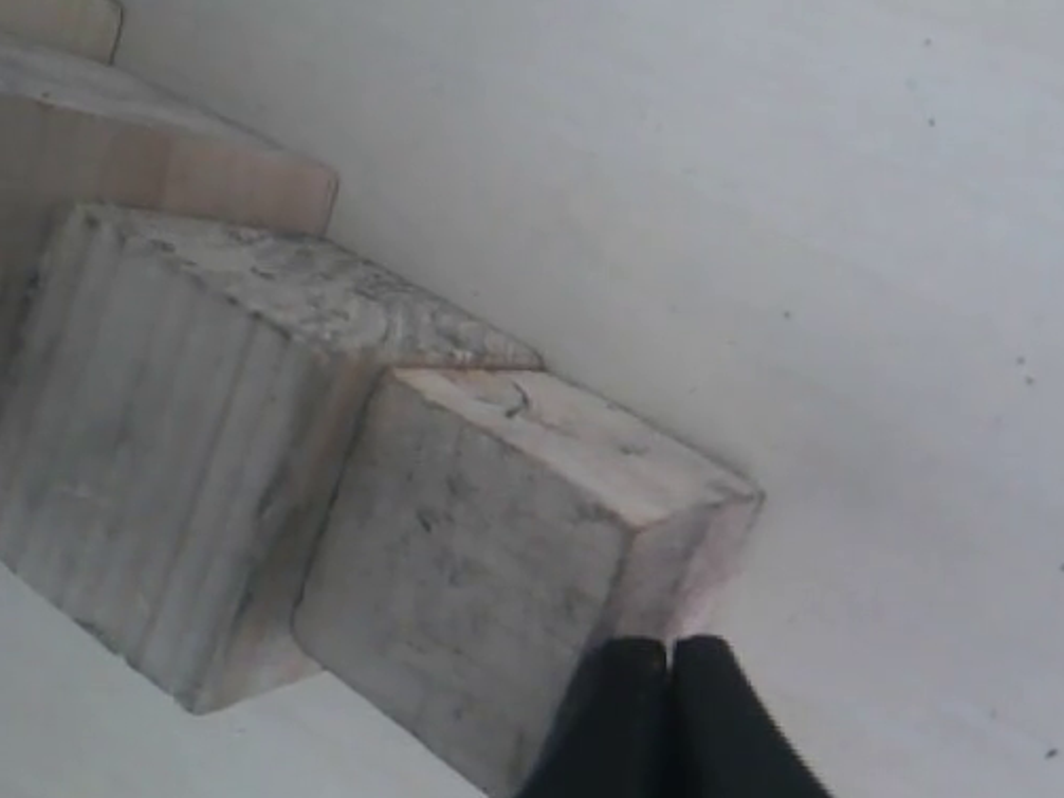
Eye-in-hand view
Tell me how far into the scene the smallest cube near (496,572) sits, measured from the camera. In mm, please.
About 119 mm
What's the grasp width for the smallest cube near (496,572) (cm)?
About 3.9 cm
